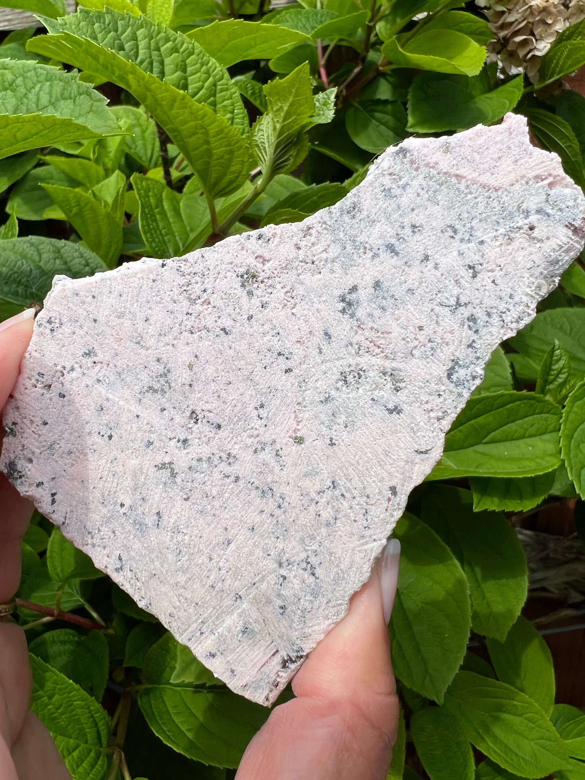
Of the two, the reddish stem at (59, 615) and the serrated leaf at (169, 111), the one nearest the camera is the serrated leaf.
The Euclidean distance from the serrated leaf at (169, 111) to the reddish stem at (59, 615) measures 15 centimetres.
